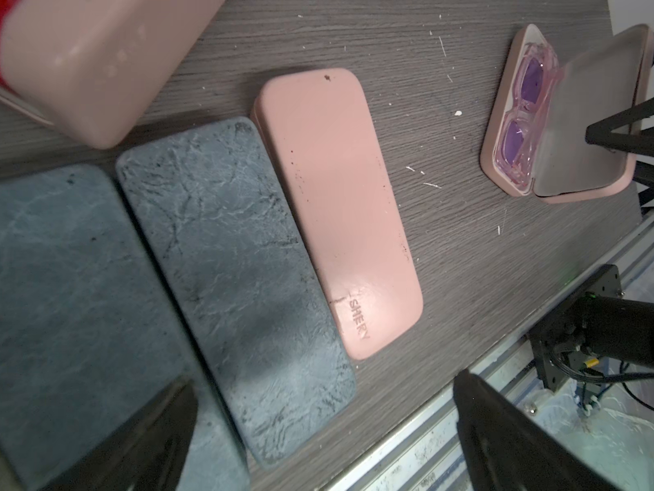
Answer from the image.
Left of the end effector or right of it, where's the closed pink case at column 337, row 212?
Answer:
Right
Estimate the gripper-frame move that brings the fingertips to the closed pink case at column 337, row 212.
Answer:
Right: 1.0 cm, up: 2.8 cm and forward: 8.5 cm
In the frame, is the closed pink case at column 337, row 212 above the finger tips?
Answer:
Yes
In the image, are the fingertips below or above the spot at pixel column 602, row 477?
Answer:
Above
